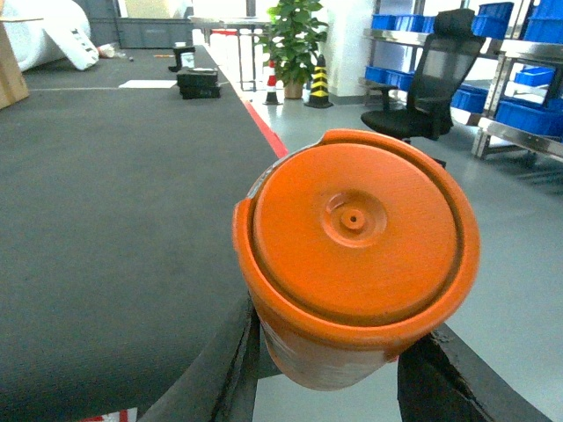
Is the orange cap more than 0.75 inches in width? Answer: yep
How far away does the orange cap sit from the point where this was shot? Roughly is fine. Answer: 3 inches
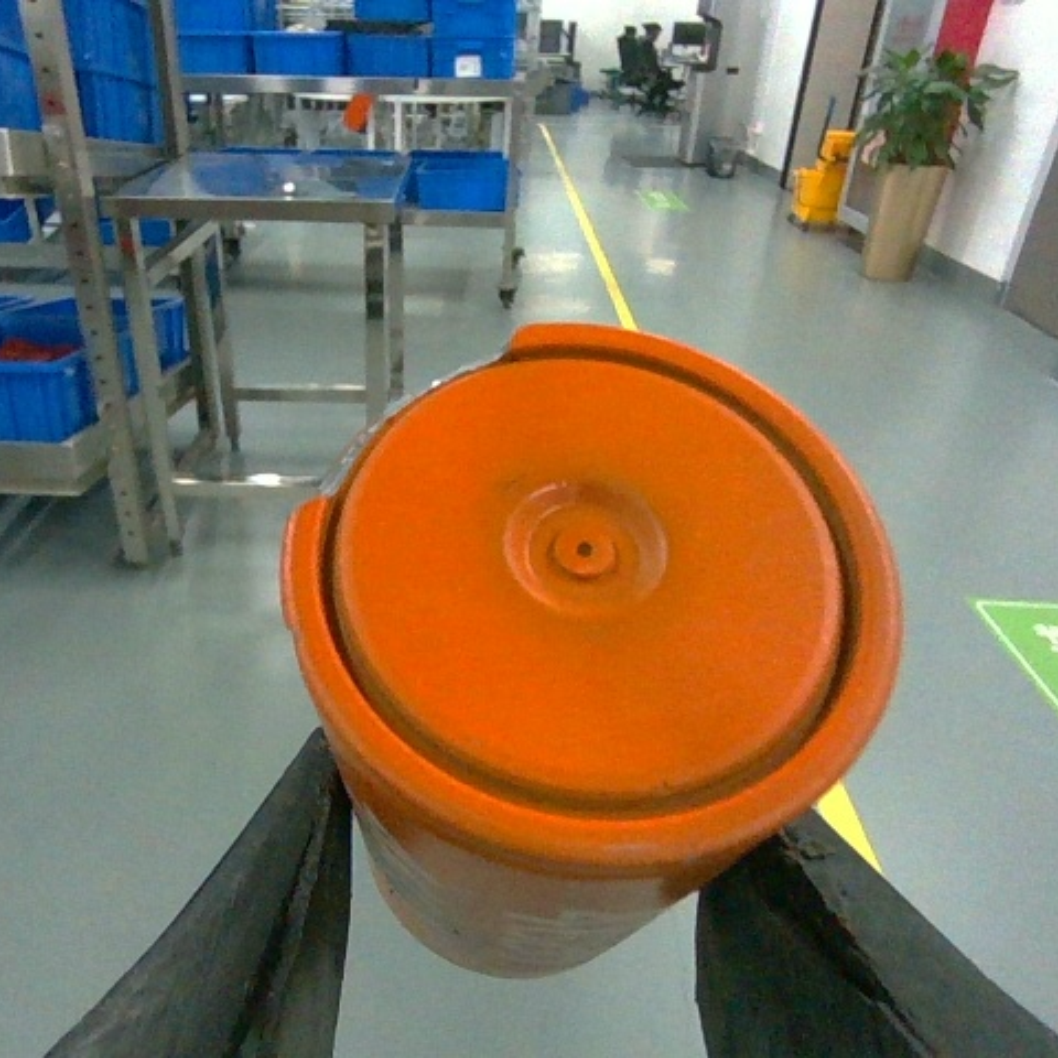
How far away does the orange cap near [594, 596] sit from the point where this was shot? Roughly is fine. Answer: 3 inches
